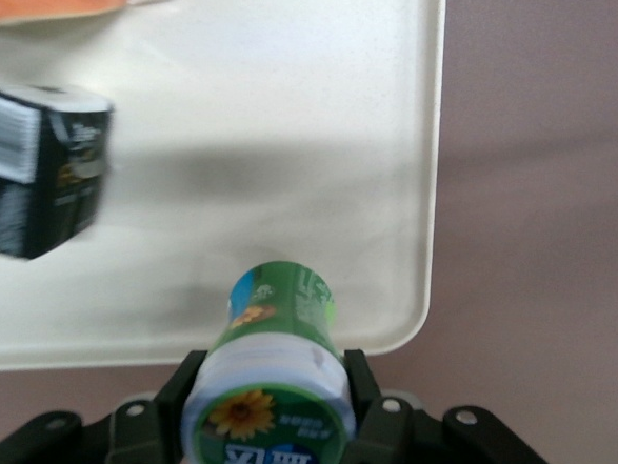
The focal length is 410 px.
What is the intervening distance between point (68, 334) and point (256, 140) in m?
0.177

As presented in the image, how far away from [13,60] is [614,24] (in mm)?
304

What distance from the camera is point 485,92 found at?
21.2cm

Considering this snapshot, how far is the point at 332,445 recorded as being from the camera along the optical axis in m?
0.121

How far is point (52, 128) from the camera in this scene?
6.61 inches

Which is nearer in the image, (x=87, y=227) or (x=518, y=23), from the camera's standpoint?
(x=518, y=23)

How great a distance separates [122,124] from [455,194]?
187 millimetres

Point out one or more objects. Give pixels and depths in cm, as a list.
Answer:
- green gum [270, 378]: 11.6 cm

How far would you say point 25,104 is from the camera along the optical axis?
6.29 inches

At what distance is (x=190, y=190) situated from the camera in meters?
0.228

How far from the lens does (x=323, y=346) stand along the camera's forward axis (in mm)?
135

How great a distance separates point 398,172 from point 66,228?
17.6cm

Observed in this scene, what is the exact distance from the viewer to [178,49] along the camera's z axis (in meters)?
0.202

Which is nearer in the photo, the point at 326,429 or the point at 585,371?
the point at 326,429

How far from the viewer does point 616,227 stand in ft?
0.783

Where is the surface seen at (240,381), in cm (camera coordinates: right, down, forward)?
(-2.0, 4.3, 11.6)

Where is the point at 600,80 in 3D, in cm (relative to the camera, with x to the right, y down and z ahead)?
(15.2, -7.9, 21.0)

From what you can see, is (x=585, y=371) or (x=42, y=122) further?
(x=585, y=371)
